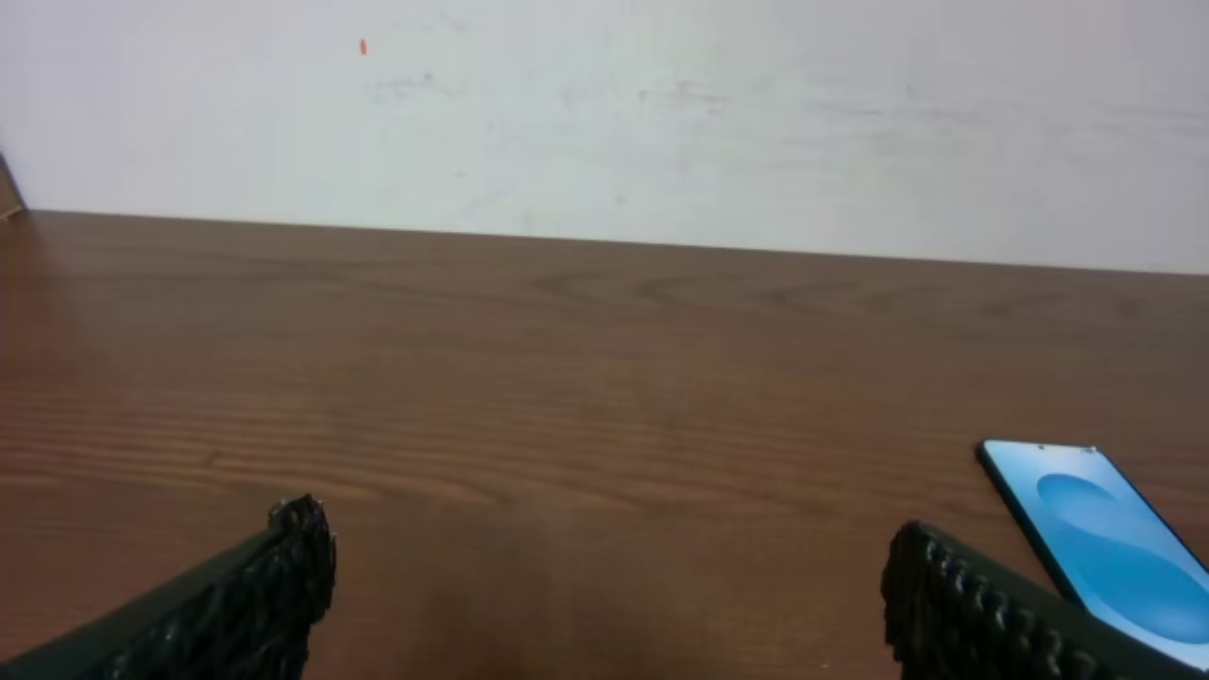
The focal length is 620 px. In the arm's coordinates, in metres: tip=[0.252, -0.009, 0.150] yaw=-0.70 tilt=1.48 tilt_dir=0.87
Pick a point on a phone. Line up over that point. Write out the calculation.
Phone: pixel (1119, 560)
Going straight down, the gripper lands: below the picture
Error right in the picture ≈ 0.265 m
Error up in the picture ≈ 0.138 m
Picture right, in the arm's axes = (cos(yaw), sin(yaw)) = (cos(-0.70), sin(-0.70)) = (0.765, -0.644)
Picture up, in the arm's axes = (-sin(yaw), cos(yaw)) = (0.644, 0.765)
Move = error right × picture right + error up × picture up = 0.265 × (0.765, -0.644) + 0.138 × (0.644, 0.765) = (0.292, -0.065) m
Goal = tip + move = (0.252, -0.009) + (0.292, -0.065) = (0.544, -0.074) m
Distance to move = √(0.292² + (-0.065)²) = 0.299 m
Lined up already (within 0.02 m)? 0.299 ≥ 0.02, so no
